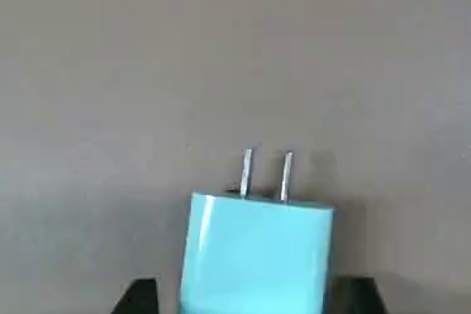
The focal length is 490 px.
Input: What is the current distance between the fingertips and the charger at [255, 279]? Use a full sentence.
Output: Right now, the charger at [255, 279] is 0.8 in from the gripper tips.
